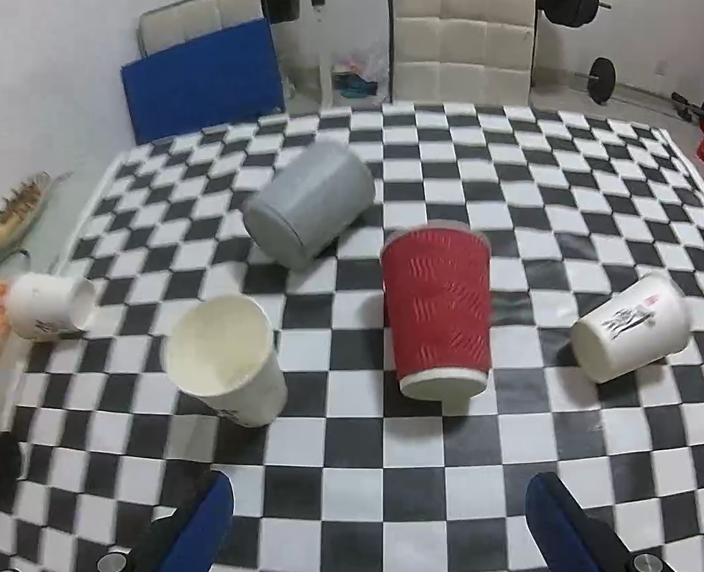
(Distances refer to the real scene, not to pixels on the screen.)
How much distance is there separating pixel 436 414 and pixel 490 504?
0.08 metres

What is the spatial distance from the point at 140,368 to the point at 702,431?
51.9cm

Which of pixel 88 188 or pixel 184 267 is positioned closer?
pixel 184 267

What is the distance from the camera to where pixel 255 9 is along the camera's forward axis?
41.17 inches

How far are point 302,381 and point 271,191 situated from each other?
0.542 feet

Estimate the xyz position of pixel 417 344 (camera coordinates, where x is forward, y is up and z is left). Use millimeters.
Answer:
(279, -39, -43)

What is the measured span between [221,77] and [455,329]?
1141 millimetres

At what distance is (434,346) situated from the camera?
273mm

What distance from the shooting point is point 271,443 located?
30.2 centimetres

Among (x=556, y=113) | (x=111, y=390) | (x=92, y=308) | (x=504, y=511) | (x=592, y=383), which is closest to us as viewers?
(x=504, y=511)

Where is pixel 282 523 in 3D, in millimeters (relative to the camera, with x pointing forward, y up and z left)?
(264, -165, 52)

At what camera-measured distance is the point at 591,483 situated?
256 mm

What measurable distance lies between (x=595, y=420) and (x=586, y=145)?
1.338 ft

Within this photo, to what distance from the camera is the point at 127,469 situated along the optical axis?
0.30m

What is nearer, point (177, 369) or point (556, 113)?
point (177, 369)

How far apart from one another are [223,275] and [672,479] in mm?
453

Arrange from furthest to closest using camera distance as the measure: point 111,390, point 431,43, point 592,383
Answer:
1. point 431,43
2. point 111,390
3. point 592,383

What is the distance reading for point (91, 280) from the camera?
0.44 meters

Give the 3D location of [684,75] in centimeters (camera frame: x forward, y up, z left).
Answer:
(189.8, 154.9, -210.7)

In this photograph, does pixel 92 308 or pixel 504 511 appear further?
pixel 92 308

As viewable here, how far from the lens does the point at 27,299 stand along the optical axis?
35.1 cm

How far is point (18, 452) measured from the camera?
1.025 ft

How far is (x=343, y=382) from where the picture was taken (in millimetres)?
329
